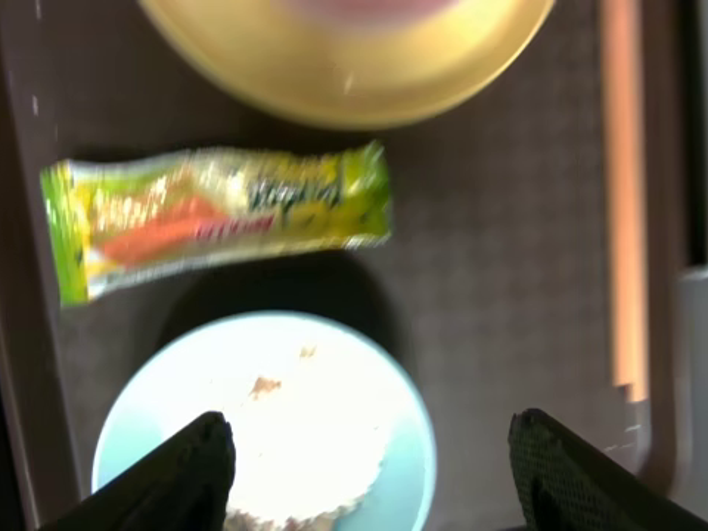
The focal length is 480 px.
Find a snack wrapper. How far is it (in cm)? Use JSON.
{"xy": [152, 219], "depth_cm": 19.3}
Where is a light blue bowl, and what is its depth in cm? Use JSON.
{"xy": [202, 366], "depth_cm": 19.9}
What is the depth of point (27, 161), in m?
0.191
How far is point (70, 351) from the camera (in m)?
0.199
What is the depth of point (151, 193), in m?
0.191
